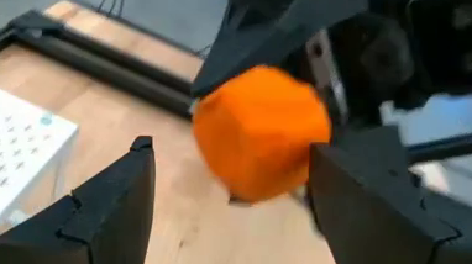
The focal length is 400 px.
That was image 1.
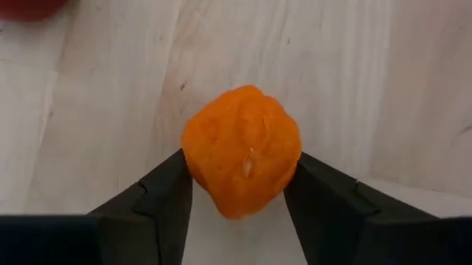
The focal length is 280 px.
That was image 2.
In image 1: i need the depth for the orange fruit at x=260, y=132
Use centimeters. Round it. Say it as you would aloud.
eleven centimetres
